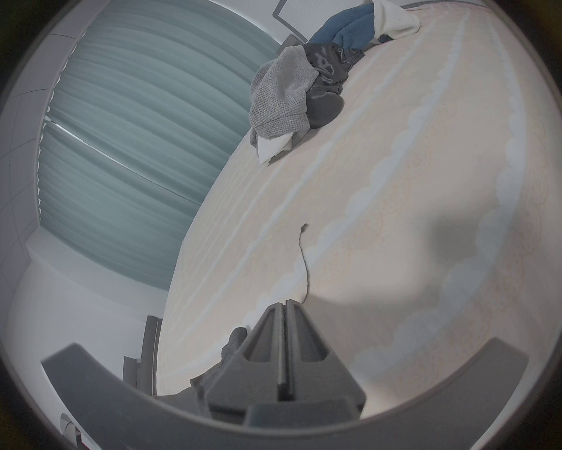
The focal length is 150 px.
Taking depth into account, what's the distance between the surface at (236, 119) and the surface at (202, 187)?
(A) 163.1 centimetres
(B) 248.1 centimetres
(C) 70.4 centimetres
(D) 107.1 centimetres
C

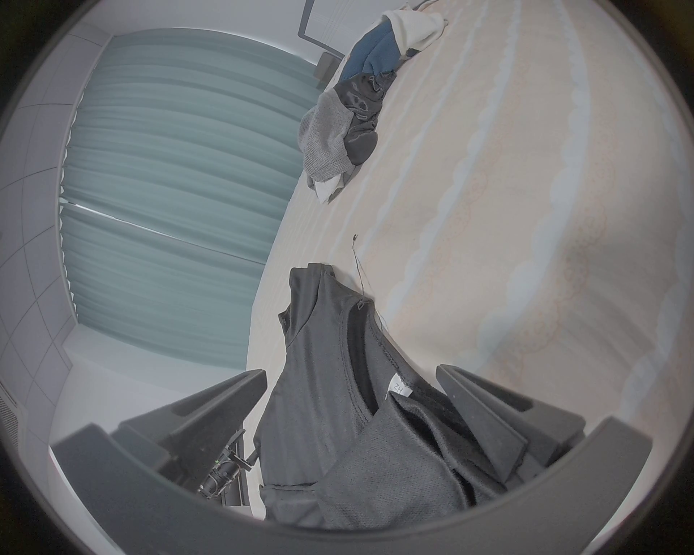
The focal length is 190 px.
Taking depth into account, what's the distance between the surface at (236, 383) and the surface at (255, 187)?
(A) 155.7 centimetres
(B) 303.5 centimetres
A

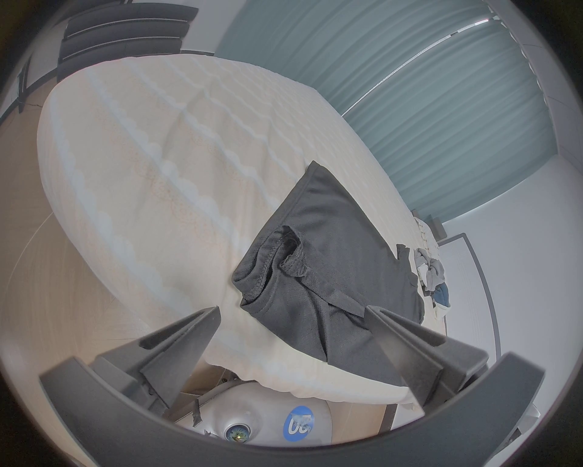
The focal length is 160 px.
Taking depth into account, what's the distance between the surface at (267, 300) and the surface at (356, 195)?
(A) 22.0 centimetres
(B) 36.8 centimetres
B

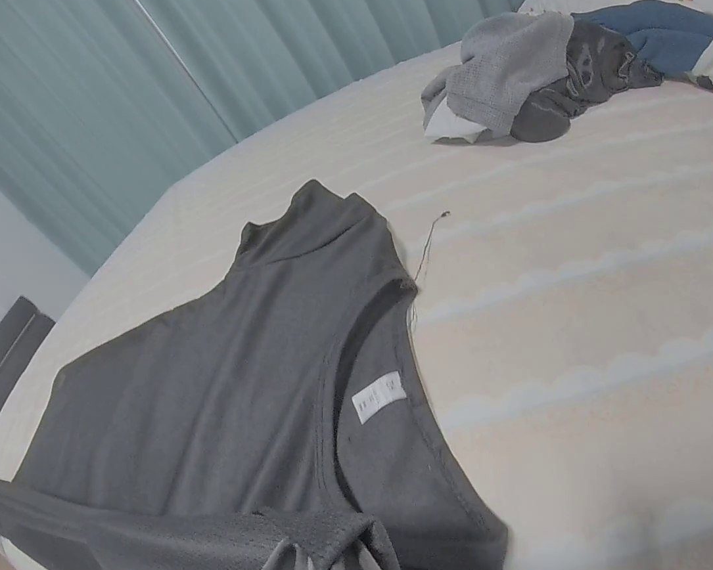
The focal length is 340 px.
Taking depth into account, what's the distance between the surface at (412, 291) and the surface at (198, 493)?
(A) 40.6 centimetres
(B) 20.4 centimetres
B

